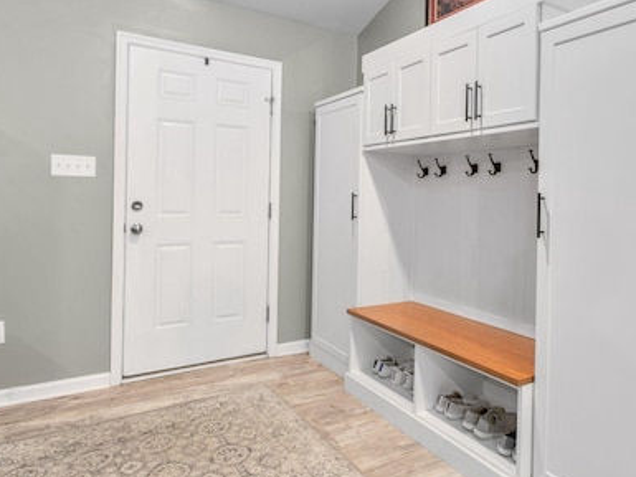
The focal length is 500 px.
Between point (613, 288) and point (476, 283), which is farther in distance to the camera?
point (476, 283)

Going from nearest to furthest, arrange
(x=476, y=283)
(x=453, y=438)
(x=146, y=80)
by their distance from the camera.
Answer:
(x=453, y=438), (x=476, y=283), (x=146, y=80)

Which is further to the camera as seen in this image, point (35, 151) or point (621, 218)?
point (35, 151)

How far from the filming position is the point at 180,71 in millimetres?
3219

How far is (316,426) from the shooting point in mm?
2574

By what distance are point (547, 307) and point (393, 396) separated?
1.11 m

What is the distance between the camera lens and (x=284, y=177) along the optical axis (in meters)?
3.61

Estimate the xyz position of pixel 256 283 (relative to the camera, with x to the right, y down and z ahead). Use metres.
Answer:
(-0.41, 0.30, 3.59)

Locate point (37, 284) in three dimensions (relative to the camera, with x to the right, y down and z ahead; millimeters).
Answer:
(-1539, 244, 3014)

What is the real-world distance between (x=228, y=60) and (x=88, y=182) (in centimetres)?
116

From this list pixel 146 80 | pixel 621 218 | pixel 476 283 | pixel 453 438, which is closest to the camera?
pixel 621 218

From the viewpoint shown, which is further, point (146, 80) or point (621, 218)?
point (146, 80)

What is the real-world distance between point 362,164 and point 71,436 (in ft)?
6.58

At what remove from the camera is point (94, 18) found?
9.83ft

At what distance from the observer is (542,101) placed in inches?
67.8

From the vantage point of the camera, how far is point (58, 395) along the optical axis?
3.11 meters

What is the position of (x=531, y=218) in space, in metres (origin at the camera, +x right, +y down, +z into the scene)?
(1.03, -0.10, 2.31)

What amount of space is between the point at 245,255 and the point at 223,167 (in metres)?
0.61

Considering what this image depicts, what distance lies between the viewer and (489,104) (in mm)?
1997

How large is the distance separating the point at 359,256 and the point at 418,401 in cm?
94

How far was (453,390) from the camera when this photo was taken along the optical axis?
252 centimetres

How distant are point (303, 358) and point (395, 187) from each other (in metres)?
1.42

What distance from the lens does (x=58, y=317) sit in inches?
121
